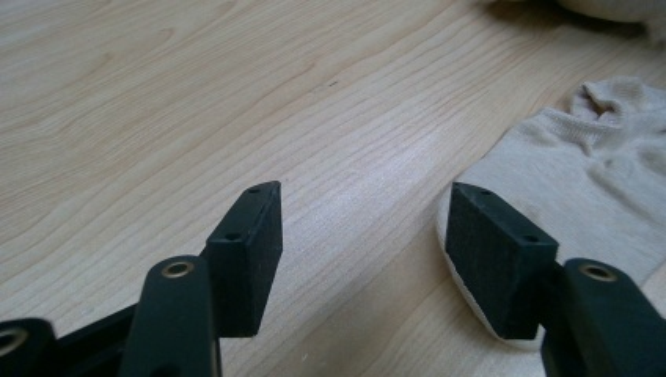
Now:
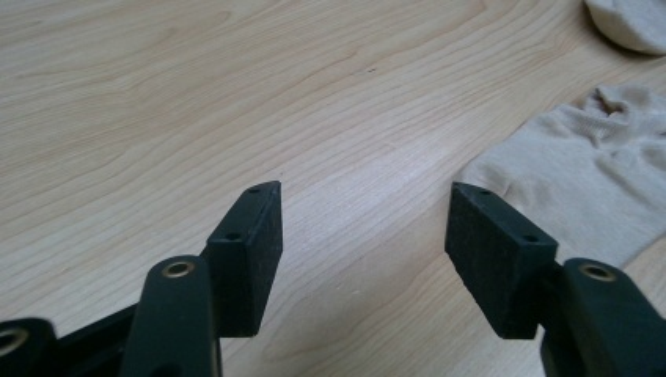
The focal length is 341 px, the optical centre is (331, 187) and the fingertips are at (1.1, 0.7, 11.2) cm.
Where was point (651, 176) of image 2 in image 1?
[651, 185]
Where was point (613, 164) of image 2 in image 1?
[608, 175]
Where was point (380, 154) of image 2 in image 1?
[347, 185]
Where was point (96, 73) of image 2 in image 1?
[19, 115]
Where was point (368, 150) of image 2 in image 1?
[333, 181]
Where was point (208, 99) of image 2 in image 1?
[148, 137]
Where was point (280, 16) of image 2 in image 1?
[229, 29]
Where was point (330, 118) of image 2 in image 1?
[288, 146]
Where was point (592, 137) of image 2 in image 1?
[583, 144]
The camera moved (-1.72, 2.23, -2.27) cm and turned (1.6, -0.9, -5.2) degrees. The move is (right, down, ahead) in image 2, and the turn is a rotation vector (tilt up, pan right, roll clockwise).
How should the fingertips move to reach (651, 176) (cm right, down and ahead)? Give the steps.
Same point in image 1: (651, 185)
Lens distortion: small
Corrected for the turn = (651, 185) rotated by (-1.6, 0.9, 5.2) degrees = (660, 224)
Shift in y = 224 − 176 = 48 px
Pixels from centre = 224 − 187 = 37 px
Depth = (focal length × move down − pixels from centre × move ahead) ÷ shift = (341 × 2.23 − 37 × (-2.27)) ÷ 48 = (760.43 − (-83.99)) ÷ 48 = 844.42 ÷ 48 = 17.6 cm
Right of the camera ≈ 16.7 cm
Down from the camera ≈ -0.6 cm
Offset = (right, down, depth) − fingertips = (16.7, -0.6, 17.6) − (1.1, 0.7, 11.2) = (15.6, -1.3, 6.4) cm
Between the fingers? no
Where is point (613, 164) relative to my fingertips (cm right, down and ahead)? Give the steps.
Same point in image 1: (608, 175)
Lens distortion: small
Corrected for the turn = (608, 175) rotated by (-1.6, 0.9, 5.2) degrees = (617, 210)
Shift in y = 210 − 164 = 46 px
Pixels from centre = 210 − 187 = 23 px
Depth = (focal length × move down − pixels from centre × move ahead) ÷ shift = (341 × 2.23 − 23 × (-2.27)) ÷ 46 = (760.43 − (-52.21)) ÷ 46 = 812.64 ÷ 46 = 17.7 cm
Right of the camera ≈ 14.8 cm
Down from the camera ≈ -1.2 cm
Offset = (right, down, depth) − fingertips = (14.8, -1.2, 17.7) − (1.1, 0.7, 11.2) = (13.7, -1.9, 6.5) cm
Between the fingers? no
